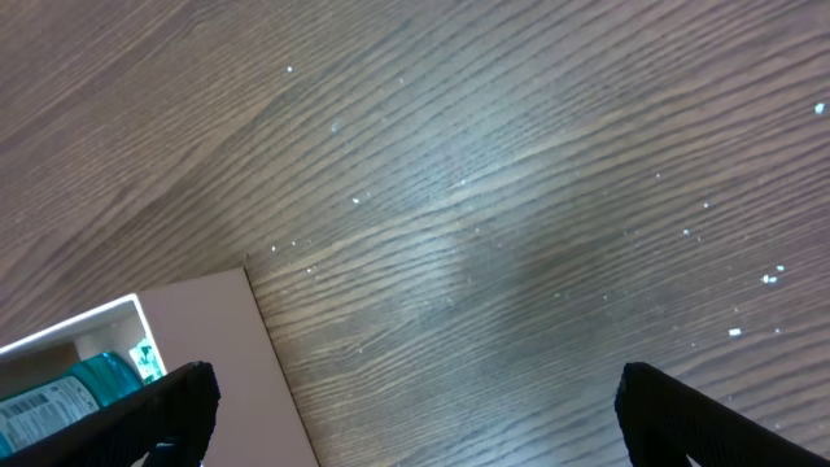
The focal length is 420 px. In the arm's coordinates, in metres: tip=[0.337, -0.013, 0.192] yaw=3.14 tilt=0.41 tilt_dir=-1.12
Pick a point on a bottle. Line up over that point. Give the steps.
Bottle: pixel (47, 407)
Going straight down, the gripper lands at: (467, 263)
Gap right in the picture ≈ -0.287 m
Gap up in the picture ≈ -0.102 m
Picture right, in the arm's axes = (cos(yaw), sin(yaw)) = (cos(3.14), sin(3.14)) = (-1.000, 0.002)
Picture up, in the arm's axes = (-sin(yaw), cos(yaw)) = (-0.002, -1.000)
Move = gap right × picture right + gap up × picture up = -0.287 × (-1.000, 0.002) + (-0.102) × (-0.002, -1.000) = (0.287, 0.101) m
New position = tip + move = (0.337, -0.013) + (0.287, 0.101) = (0.624, 0.088) m
Distance to move = √(0.287² + 0.101²) = 0.304 m
Lined up to begin with (within 0.02 m)? 0.304 ≥ 0.02, so no
